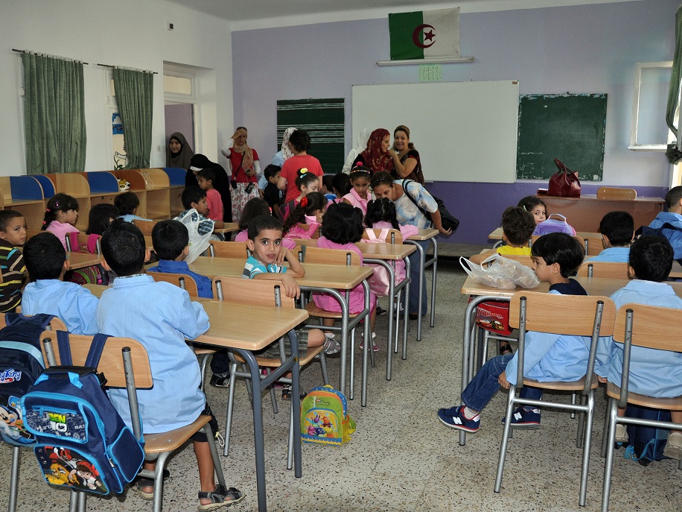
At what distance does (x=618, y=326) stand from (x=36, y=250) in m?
2.17

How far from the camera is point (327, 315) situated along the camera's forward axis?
10.6 ft

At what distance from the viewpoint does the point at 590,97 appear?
7015 mm

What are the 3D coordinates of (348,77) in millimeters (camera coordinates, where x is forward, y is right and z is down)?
(8187, 97, -2435)

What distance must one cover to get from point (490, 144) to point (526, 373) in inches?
223

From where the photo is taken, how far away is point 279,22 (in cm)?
844

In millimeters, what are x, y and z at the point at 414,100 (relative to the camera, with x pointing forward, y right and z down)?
(7836, 961, -2038)

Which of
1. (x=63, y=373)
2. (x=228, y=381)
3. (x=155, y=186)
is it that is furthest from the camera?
(x=155, y=186)

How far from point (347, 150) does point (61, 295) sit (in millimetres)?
6419

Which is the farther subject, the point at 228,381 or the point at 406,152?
the point at 406,152

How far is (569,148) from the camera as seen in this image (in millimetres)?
7191

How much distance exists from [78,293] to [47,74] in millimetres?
4464

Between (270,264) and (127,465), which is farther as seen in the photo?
(270,264)

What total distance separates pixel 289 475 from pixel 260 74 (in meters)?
7.20

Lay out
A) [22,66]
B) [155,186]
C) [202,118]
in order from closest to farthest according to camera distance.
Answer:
[22,66] < [155,186] < [202,118]

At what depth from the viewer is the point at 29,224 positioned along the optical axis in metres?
5.54

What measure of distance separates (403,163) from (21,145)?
3.71 metres

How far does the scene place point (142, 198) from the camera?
269 inches

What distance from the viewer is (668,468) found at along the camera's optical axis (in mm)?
2561

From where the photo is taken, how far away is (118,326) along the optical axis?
1.94m

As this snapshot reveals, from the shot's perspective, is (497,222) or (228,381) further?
(497,222)

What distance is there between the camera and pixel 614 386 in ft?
7.37

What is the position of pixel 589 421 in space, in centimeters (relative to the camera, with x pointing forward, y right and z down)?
(222, 92, 61)
